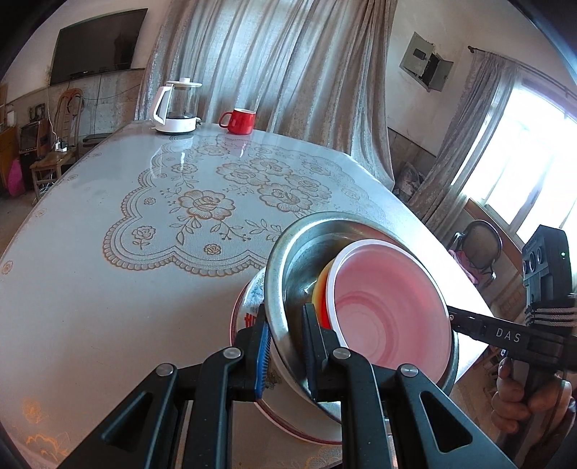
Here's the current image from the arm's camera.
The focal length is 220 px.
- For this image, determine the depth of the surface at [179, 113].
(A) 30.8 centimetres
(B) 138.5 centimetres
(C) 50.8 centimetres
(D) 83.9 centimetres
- (C) 50.8 centimetres
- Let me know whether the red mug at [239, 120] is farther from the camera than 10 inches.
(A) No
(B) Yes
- (B) Yes
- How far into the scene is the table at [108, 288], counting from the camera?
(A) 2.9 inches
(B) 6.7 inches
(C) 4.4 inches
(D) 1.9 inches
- (B) 6.7 inches
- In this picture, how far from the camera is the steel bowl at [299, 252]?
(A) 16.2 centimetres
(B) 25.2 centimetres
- (A) 16.2 centimetres
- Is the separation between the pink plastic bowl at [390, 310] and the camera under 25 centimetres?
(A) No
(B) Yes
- (B) Yes
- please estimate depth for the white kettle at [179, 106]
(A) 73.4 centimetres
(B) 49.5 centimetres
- (B) 49.5 centimetres
